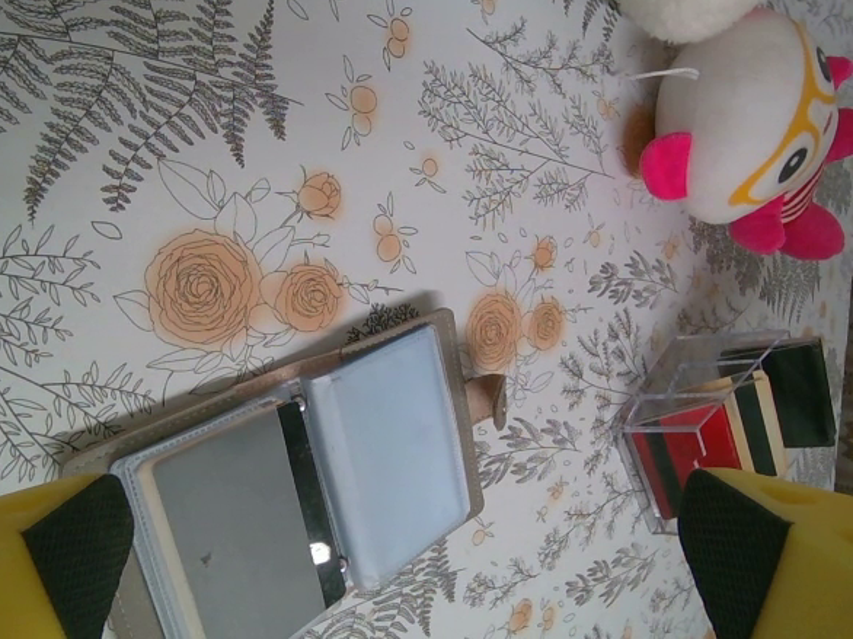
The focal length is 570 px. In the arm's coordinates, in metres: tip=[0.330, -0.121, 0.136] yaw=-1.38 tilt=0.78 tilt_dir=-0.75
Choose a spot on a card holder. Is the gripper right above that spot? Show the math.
Card holder: at (213, 523)
Spot straight below the gripper: (174, 387)
Error right in the image ≈ 0.009 m
Error up in the image ≈ -0.045 m
Image right, in the arm's axes = (cos(yaw), sin(yaw)) = (cos(-1.38), sin(-1.38)) = (0.190, -0.982)
Image up, in the arm's axes = (-sin(yaw), cos(yaw)) = (0.982, 0.190)
Move = error right · image right + error up · image up = 0.009 · (0.190, -0.982) + (-0.045) · (0.982, 0.190) = (-0.042, -0.017) m
New position = tip + move = (0.330, -0.121) + (-0.042, -0.017) = (0.288, -0.138) m
Distance to move = √((-0.042)² + (-0.017)²) = 0.045 m
Lined up (within 0.02 m)? 0.045 ≥ 0.02, so no
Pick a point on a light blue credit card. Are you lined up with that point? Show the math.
Light blue credit card: at (395, 450)
Spot straight below the gripper: (174, 387)
Error right in the image ≈ 0.085 m
Error up in the image ≈ -0.036 m
Image right, in the arm's axes = (cos(yaw), sin(yaw)) = (cos(-1.38), sin(-1.38)) = (0.190, -0.982)
Image up, in the arm's axes = (-sin(yaw), cos(yaw)) = (0.982, 0.190)
Move = error right · image right + error up · image up = 0.085 · (0.190, -0.982) + (-0.036) · (0.982, 0.190) = (-0.019, -0.090) m
New position = tip + move = (0.330, -0.121) + (-0.019, -0.090) = (0.311, -0.211) m
Distance to move = √((-0.019)² + (-0.090)²) = 0.092 m
Lined up (within 0.02 m)? 0.092 ≥ 0.02, so no
